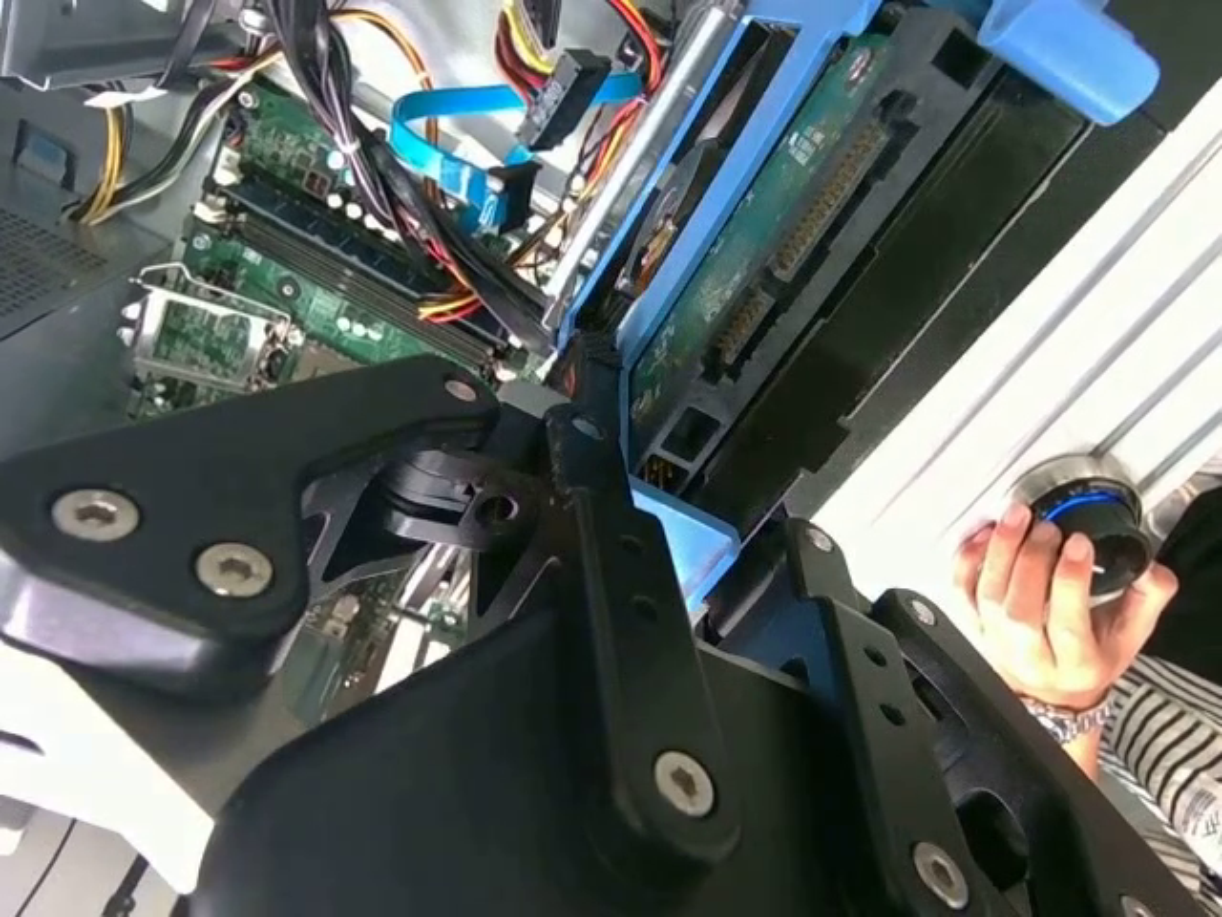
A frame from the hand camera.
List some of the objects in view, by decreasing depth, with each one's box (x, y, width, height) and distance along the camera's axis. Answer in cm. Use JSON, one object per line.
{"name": "metal wristwatch", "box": [1022, 695, 91, 50], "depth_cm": 45.8}
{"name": "green motherboard", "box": [124, 84, 369, 642], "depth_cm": 36.8}
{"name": "black cable bundle", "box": [111, 82, 116, 124], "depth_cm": 33.3}
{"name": "black cable bundle", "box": [267, 0, 281, 350], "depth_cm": 25.1}
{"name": "light blue ribbon cable", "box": [390, 73, 253, 158], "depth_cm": 18.3}
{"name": "green motherboard", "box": [630, 34, 260, 407], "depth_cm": 11.3}

